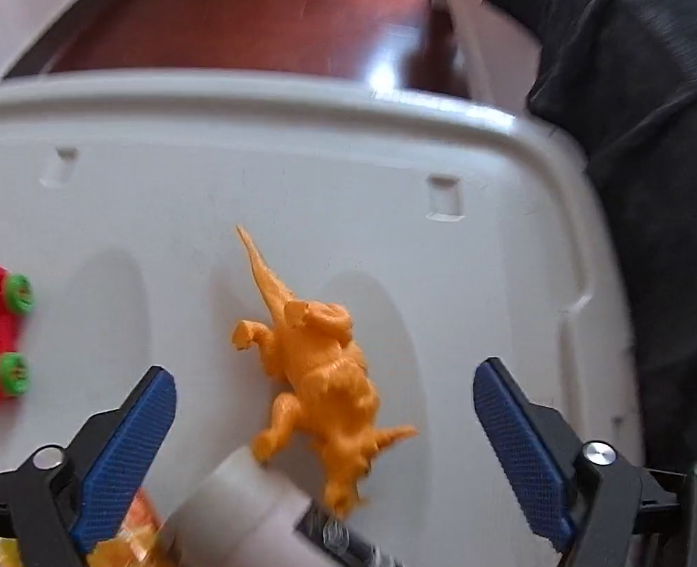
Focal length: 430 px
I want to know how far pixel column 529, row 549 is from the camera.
Close to 0.149 metres.

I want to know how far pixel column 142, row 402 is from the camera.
Close to 0.089 metres.

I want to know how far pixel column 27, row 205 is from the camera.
Close to 0.190 metres.

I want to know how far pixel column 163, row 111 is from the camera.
Close to 0.229 metres.

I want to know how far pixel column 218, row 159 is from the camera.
Close to 0.218 metres.

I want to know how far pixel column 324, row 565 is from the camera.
Close to 0.105 metres.

